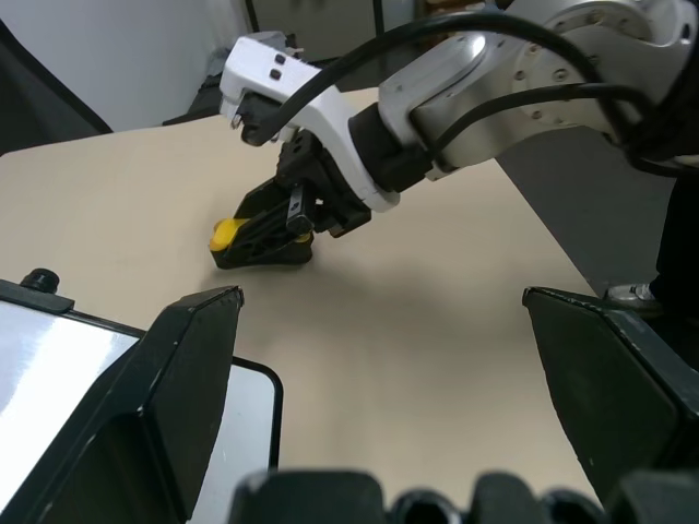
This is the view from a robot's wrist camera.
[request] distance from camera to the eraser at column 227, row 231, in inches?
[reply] About 11.6 in.
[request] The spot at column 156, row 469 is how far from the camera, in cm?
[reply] About 6.2 cm.
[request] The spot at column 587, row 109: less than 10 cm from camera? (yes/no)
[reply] No.
